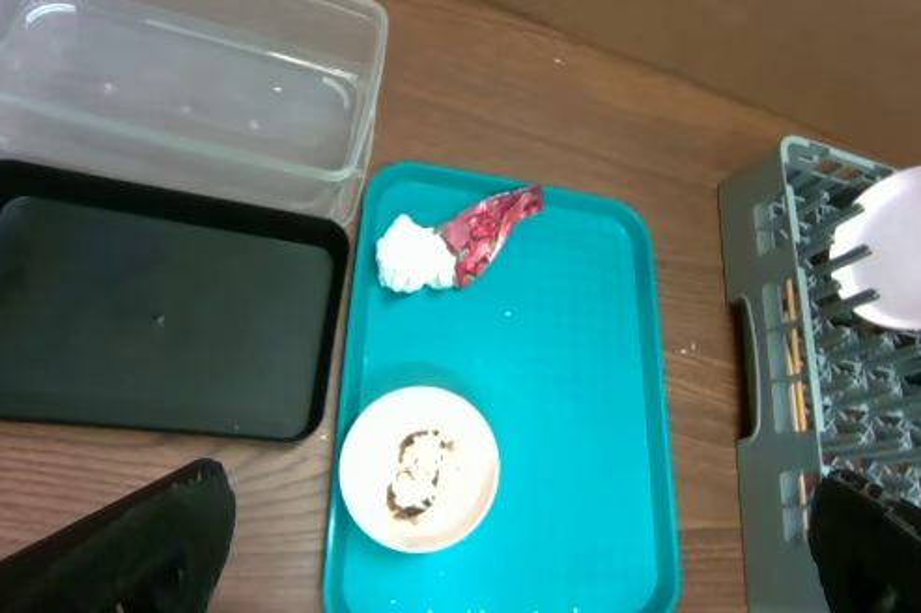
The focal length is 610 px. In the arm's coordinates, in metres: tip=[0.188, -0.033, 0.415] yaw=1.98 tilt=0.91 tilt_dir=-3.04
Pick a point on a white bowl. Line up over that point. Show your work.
White bowl: at (421, 408)
Going straight down, the gripper lands at: (313, 521)
Gap right in the image ~ 0.068 m
Gap up in the image ~ 0.086 m
Image right, in the arm's axes = (cos(yaw), sin(yaw)) = (cos(1.98), sin(1.98)) = (-0.398, 0.917)
Image up, in the arm's axes = (-sin(yaw), cos(yaw)) = (-0.917, -0.398)
Move = gap right * image right + gap up * image up = 0.068 * (-0.398, 0.917) + 0.086 * (-0.917, -0.398) = (-0.106, 0.028) m
Target = tip + move = (0.188, -0.033) + (-0.106, 0.028) = (0.082, -0.005) m
Distance to move = sqrt((-0.106)**2 + 0.028**2) = 0.110 m
Lined up to begin with (within 0.02 m)? 0.110 >= 0.02, so no
